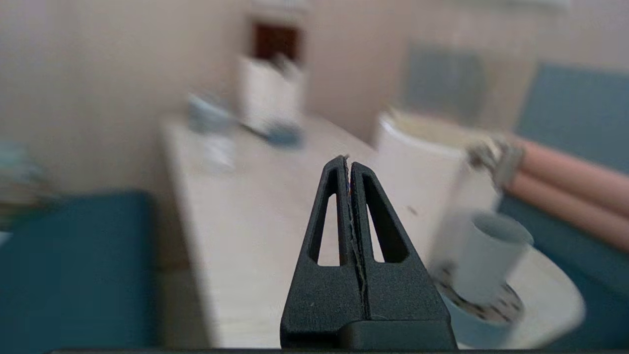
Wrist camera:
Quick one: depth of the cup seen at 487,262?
About 407 millimetres
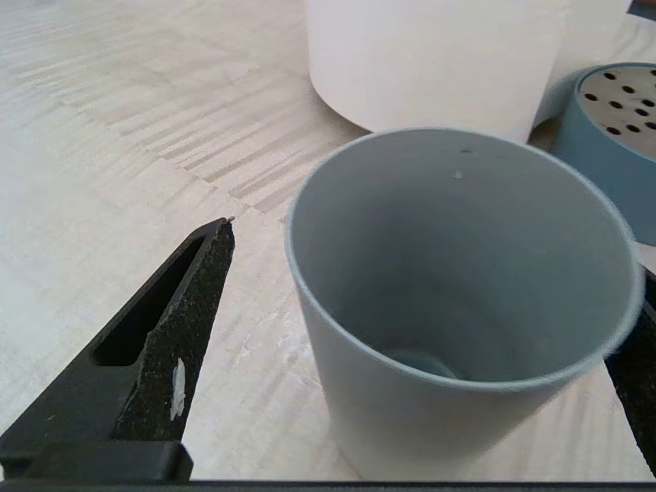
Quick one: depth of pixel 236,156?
About 307 millimetres
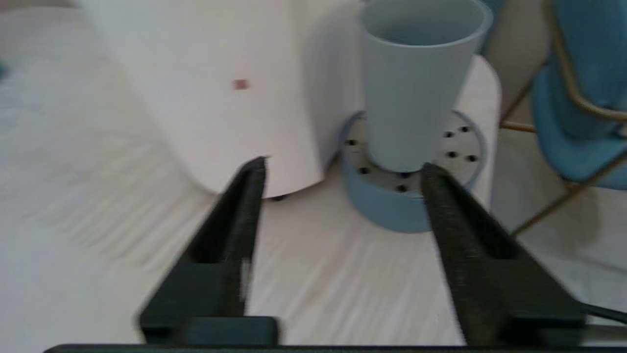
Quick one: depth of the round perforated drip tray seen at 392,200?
About 261 millimetres
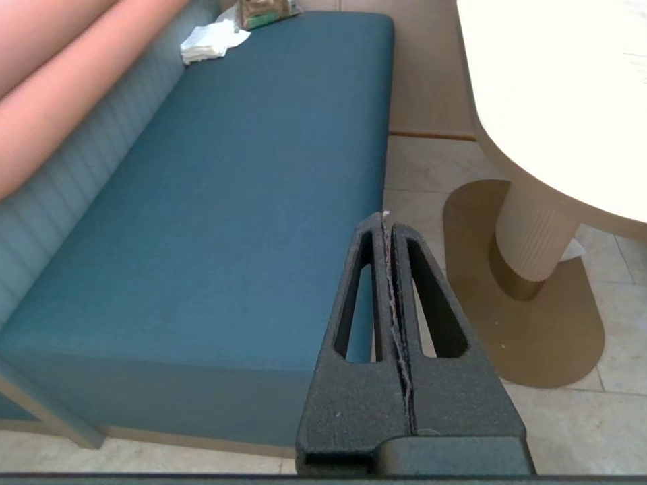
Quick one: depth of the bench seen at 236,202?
About 692 millimetres
